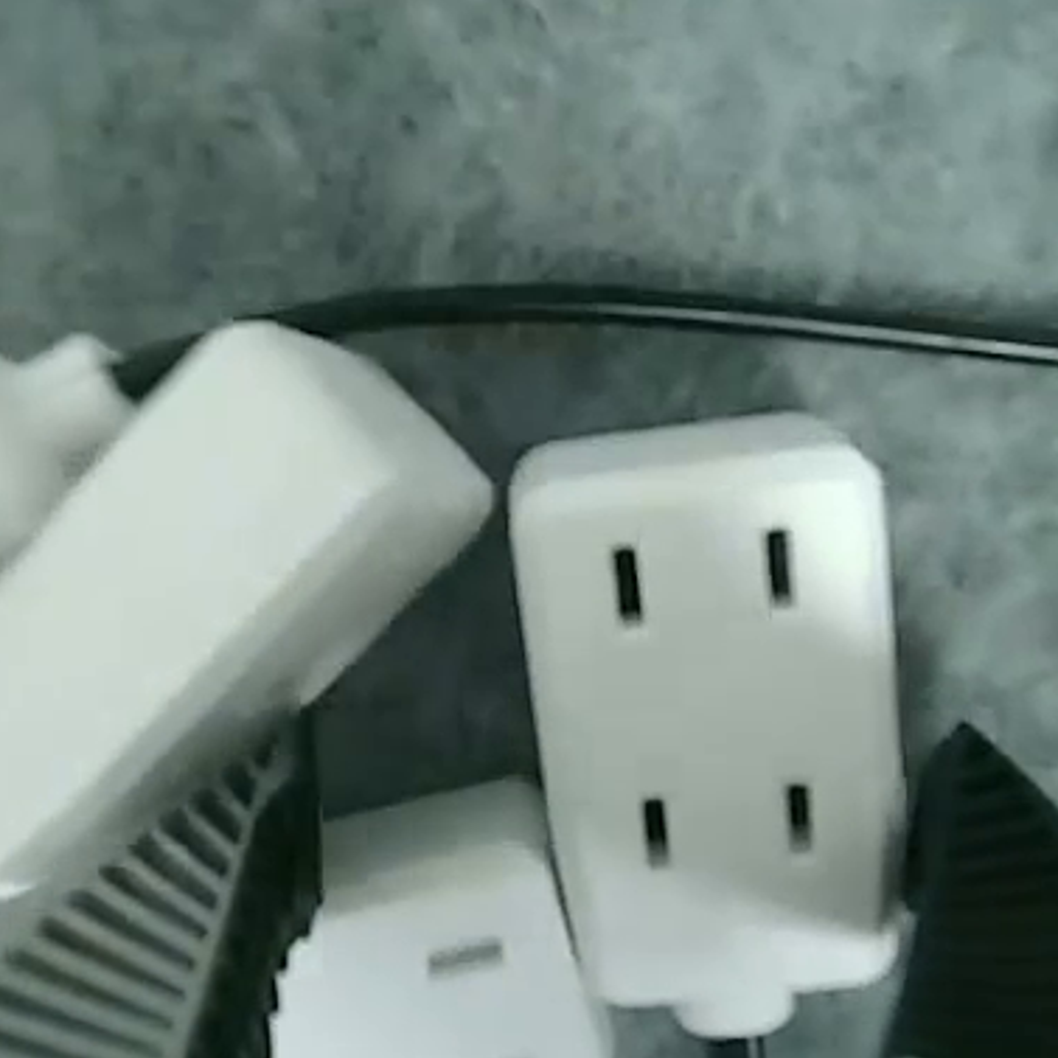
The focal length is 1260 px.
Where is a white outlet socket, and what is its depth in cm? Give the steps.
Pixel: (711, 700)
Opposite edges: (686, 423), (762, 1033)
Size in pixels = √((762 - 686)² + (1033 - 423)²) = 615 px
True size ≈ 5.6 cm
Distance = focal length × true size / size in pixels = 1260 × 5.6 / 615 = 11.5 cm
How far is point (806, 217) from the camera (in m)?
0.12
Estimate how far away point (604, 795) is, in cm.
10.9
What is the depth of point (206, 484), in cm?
9.9
